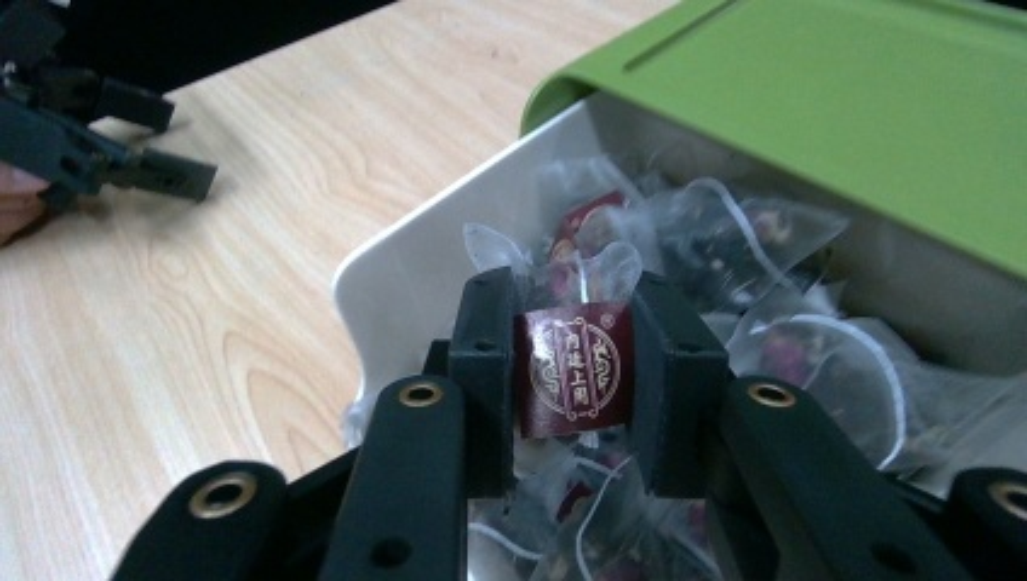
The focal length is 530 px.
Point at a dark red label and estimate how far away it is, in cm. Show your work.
Location: (575, 347)
Edges: (570, 307), (578, 430)
Span in pixels = √((578 − 570)² + (430 − 307)²) = 123 px
True span ≈ 2.1 cm
Depth = focal length × true span / span in pixels = 530 × 2.1 / 123 = 9.0 cm
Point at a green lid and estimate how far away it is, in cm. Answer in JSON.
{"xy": [865, 90], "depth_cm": 15.0}
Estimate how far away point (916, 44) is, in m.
0.17
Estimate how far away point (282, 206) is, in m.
0.32
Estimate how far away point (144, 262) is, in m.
0.29
